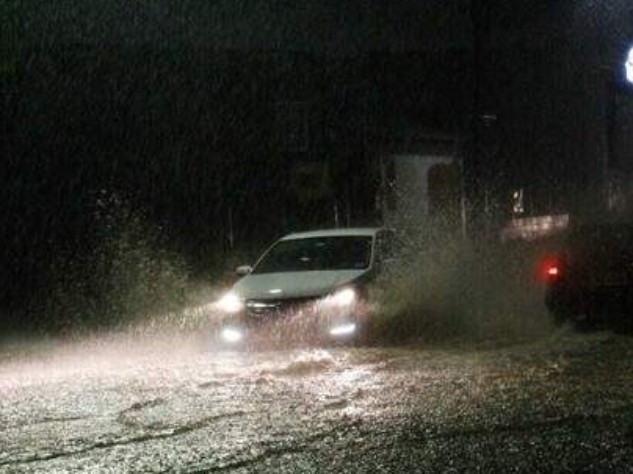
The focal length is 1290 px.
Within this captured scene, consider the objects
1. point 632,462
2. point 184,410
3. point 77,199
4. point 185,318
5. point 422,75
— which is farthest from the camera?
point 422,75

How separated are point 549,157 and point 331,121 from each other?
653 inches

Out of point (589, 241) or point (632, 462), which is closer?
point (632, 462)

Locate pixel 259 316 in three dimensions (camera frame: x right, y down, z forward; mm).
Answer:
(-702, 981, 15890)

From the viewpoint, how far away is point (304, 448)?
30.4 feet

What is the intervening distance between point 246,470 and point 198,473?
0.32 m

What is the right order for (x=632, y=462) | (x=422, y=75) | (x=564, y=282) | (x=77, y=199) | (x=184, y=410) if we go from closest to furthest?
1. (x=632, y=462)
2. (x=184, y=410)
3. (x=564, y=282)
4. (x=77, y=199)
5. (x=422, y=75)

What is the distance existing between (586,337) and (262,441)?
25.2ft

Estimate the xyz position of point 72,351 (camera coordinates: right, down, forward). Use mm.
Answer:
(-3382, 1591, 18076)

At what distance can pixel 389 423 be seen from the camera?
10260 millimetres

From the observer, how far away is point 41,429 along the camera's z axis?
1061 cm

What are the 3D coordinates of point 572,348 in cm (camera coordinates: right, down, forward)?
(303, 131, 1514)

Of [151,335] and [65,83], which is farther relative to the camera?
[65,83]

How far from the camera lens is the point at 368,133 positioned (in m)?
32.5

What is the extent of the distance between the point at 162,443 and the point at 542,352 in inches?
253

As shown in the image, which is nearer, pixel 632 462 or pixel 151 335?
pixel 632 462

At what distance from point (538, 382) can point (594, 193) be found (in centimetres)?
3919

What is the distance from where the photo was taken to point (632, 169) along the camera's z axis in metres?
53.7

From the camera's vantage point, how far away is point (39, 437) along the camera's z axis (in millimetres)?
10218

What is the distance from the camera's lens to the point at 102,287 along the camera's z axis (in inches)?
1081

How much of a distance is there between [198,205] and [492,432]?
23.3 m

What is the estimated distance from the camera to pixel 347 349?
15.8 metres

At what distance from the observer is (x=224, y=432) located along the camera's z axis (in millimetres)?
10087
